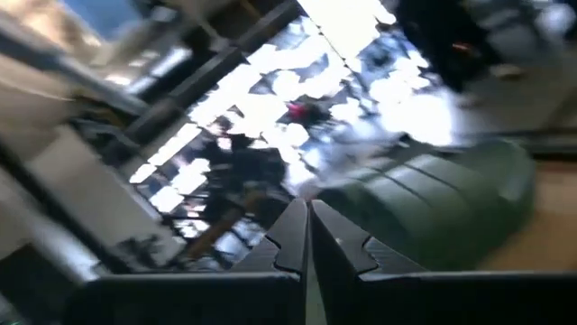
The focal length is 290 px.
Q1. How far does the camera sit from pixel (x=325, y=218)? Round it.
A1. Around 0.1 m.

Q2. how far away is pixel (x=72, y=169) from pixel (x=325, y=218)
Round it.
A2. Somewhere around 4.2 m.

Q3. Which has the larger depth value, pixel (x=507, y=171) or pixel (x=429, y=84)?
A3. Pixel (x=429, y=84), by depth.

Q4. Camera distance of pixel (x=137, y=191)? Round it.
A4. Around 3.5 m.

